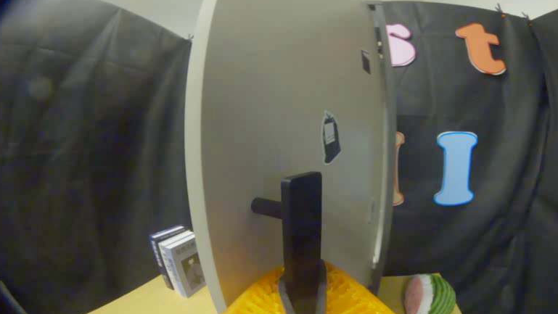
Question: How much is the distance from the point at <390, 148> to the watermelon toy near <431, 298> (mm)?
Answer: 569 mm

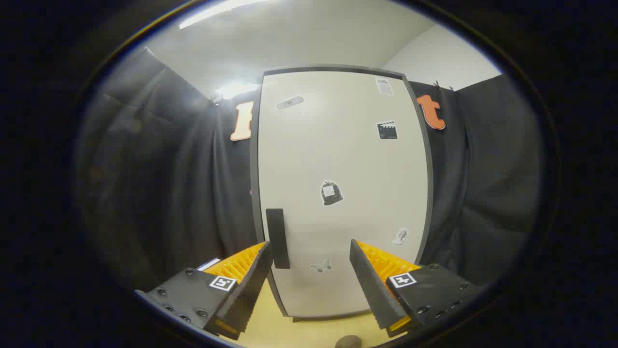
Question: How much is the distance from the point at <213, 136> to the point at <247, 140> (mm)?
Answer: 263 mm

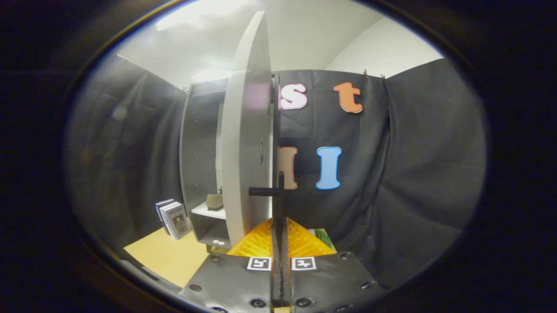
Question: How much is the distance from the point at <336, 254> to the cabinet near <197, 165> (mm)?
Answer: 663 mm

